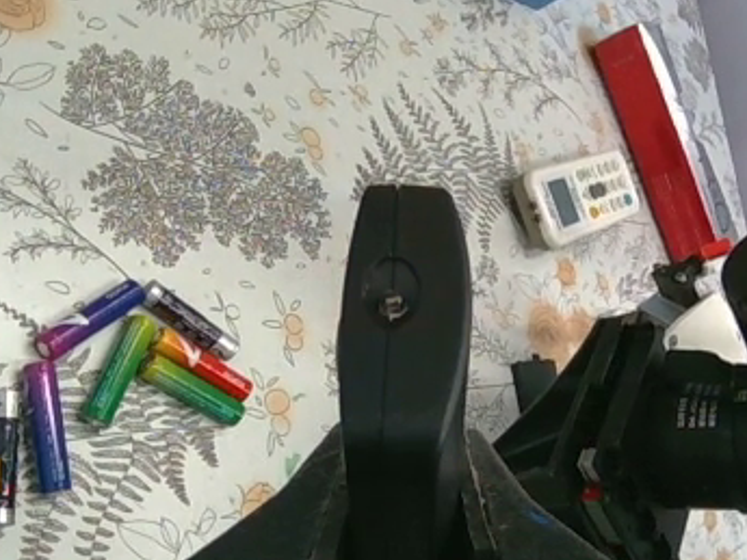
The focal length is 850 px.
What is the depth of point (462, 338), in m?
0.085
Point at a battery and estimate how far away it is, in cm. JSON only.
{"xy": [163, 301], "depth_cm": 31.5}
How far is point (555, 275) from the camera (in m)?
0.537
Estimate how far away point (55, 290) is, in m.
0.294
